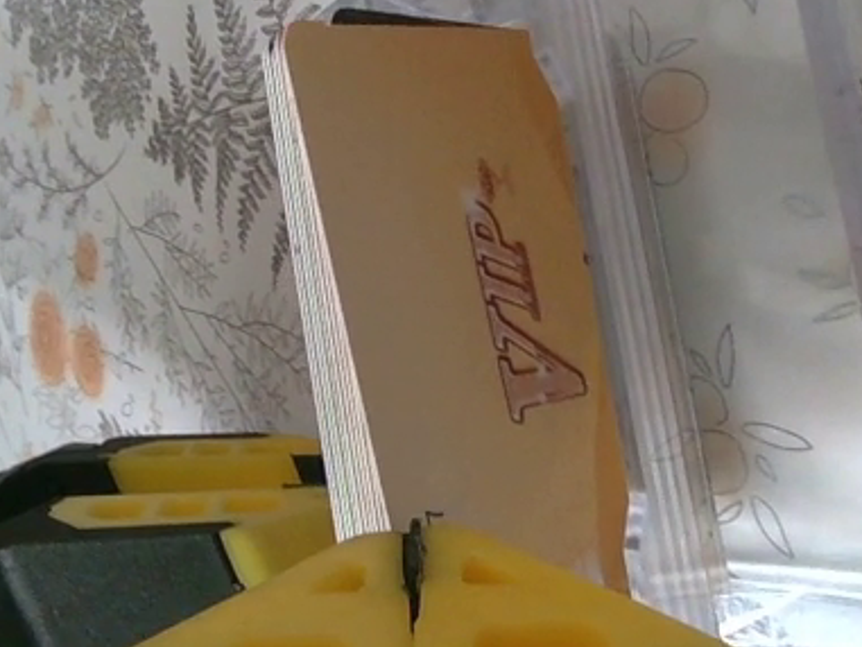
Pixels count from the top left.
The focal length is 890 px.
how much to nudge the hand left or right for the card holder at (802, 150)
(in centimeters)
It's 6.1 cm to the right.
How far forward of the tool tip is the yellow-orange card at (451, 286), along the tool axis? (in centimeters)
Around 4.0 cm forward.
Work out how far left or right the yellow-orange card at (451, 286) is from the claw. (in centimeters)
My estimate is 0.6 cm to the right.
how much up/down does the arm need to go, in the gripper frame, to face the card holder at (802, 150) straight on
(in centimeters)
A correction of 2.7 cm up.
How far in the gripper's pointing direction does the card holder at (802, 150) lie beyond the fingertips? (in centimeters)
Something like 5.8 cm.
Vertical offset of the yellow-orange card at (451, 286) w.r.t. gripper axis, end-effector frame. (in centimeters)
It's 1.3 cm up.
